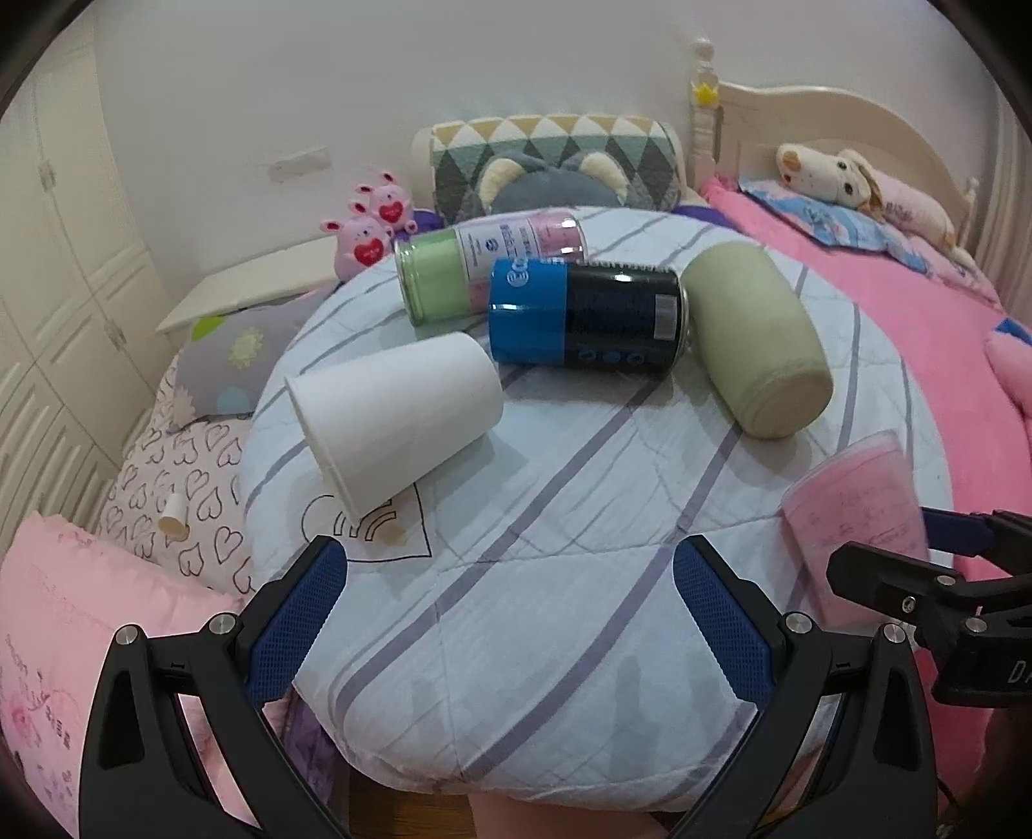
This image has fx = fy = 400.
> Tell me how wide the white paper cup at (393, 420) is.
The width across the white paper cup at (393, 420) works out to 0.057 metres.
> Figure out whether the blue-and-black can at (580, 317) or the white paper cup at (393, 420) is nearer the camera.
Between the white paper cup at (393, 420) and the blue-and-black can at (580, 317), the one that comes first in depth is the white paper cup.
> Using depth, how far is the blue-and-black can at (580, 317) from the green felt-covered cup at (754, 336)?
Measured point to point, the blue-and-black can at (580, 317) and the green felt-covered cup at (754, 336) are 0.092 metres apart.
